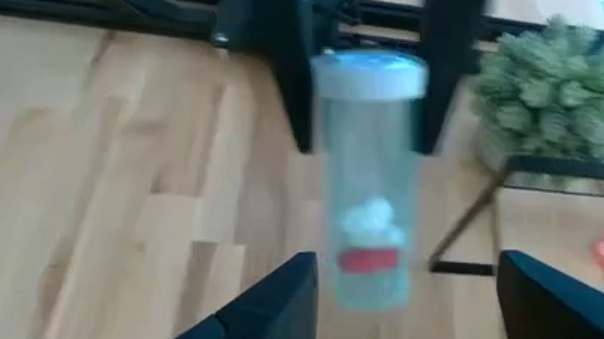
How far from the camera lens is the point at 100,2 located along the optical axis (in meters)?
0.522

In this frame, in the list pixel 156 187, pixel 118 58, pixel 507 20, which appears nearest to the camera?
pixel 156 187

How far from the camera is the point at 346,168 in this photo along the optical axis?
0.115 meters

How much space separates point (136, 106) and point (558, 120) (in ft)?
1.236

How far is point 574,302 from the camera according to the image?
7.2 centimetres

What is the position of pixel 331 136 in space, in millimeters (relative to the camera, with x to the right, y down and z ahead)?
(7, -8, 115)

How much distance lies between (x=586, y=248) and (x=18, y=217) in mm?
427

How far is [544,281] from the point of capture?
0.081 m

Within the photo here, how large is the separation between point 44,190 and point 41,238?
0.044m

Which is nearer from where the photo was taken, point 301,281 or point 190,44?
point 301,281

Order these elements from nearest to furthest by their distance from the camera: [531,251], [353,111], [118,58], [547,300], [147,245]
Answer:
[547,300], [353,111], [531,251], [147,245], [118,58]

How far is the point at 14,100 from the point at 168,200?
0.179m

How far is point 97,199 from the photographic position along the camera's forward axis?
0.434 m

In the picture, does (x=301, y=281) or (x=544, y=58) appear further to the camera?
(x=544, y=58)

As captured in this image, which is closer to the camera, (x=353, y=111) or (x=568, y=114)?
(x=353, y=111)

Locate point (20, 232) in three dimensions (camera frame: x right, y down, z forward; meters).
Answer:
(-0.223, 0.051, 0.417)

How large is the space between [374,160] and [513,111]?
299mm

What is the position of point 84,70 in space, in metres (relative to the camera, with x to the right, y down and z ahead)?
(-0.208, -0.095, 0.505)

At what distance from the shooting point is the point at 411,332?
1.254 ft

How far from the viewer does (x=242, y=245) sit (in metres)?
0.416

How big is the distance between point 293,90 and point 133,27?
0.460 metres

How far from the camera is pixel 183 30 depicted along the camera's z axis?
1.711ft

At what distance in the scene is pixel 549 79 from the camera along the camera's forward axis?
1.165 feet
